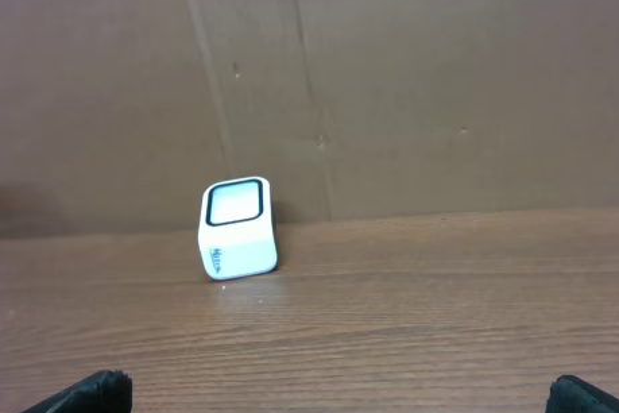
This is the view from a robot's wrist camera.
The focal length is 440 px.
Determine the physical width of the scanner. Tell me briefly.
To fit around the scanner, the fingers should spread 0.093 meters.

